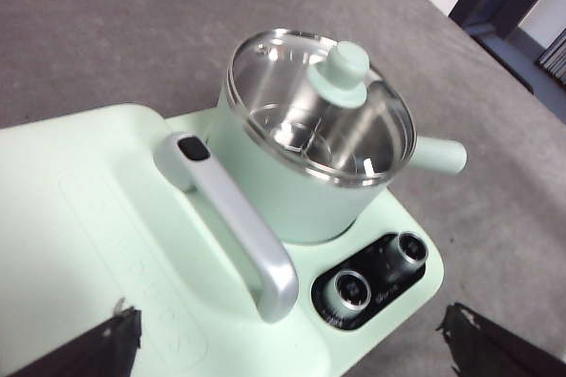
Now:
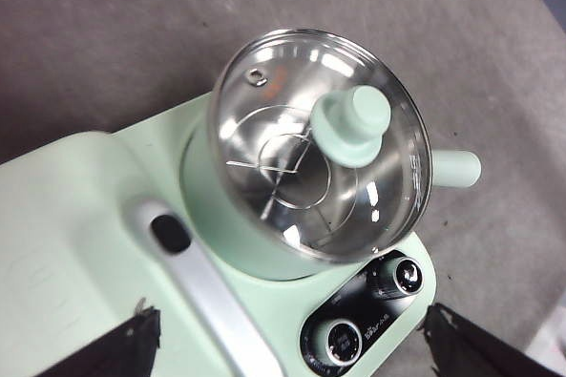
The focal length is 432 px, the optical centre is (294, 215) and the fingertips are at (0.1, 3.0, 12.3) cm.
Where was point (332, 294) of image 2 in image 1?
[342, 261]
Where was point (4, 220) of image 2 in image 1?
[60, 150]
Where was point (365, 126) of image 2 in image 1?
[349, 64]
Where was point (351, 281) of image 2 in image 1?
[360, 253]
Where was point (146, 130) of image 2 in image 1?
[176, 121]
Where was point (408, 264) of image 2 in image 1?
[412, 239]
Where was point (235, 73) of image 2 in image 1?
[245, 50]
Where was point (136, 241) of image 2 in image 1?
[166, 174]
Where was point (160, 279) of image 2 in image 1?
[183, 202]
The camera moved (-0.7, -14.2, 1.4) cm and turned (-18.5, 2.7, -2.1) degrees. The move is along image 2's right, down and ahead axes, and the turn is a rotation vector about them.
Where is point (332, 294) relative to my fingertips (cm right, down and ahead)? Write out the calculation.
In image 1: (342, 261)
Lens distortion: small
Corrected for the turn = (342, 261) rotated by (18.5, -2.7, 2.1) degrees = (323, 121)
Disparity in y = 121 - 294 = -173 px
Pixels from centre = 121 - 215 = -94 px
Depth = (focal length * move down - pixels from centre * move ahead) / disparity = (432 * (-14.2) - (-94) * 1.4) / (-173) = (-6134.4 - (-131.6)) / (-173) = -6002.8 / (-173) = 34.7 cm
Right of the camera = (x - centre x) * depth / focal length = (332 - 294) * 34.7 / 432 = 3.1 cm
Down from the camera = (y - centre y) * depth / focal length = (294 - 215) * 34.7 / 432 = 6.3 cm
Offset = (right, down, depth) - fingertips = (3.1, 6.3, 34.7) - (0.1, 3.0, 12.3) = (3.0, 3.3, 22.4) cm
Would the fingertips close on that exact spot? no
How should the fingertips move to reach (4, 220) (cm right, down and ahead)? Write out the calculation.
In image 1: (60, 150)
Lens distortion: small
Corrected for the turn = (60, 150) rotated by (18.5, -2.7, 2.1) degrees = (9, -21)
Disparity in y = -21 - 220 = -241 px
Pixels from centre = -21 - 215 = -236 px
Depth = (focal length * move down - pixels from centre * move ahead) / disparity = (432 * (-14.2) - (-236) * 1.4) / (-241) = (-6134.4 - (-330.4)) / (-241) = -5804 / (-241) = 24.1 cm
Right of the camera: about -16.0 cm
Down from the camera: about 0.3 cm
Offset = (right, down, depth) - fingertips = (-16.0, 0.3, 24.1) - (0.1, 3.0, 12.3) = (-16.1, -2.7, 11.8) cm
Would the fingertips close on that exact spot? no
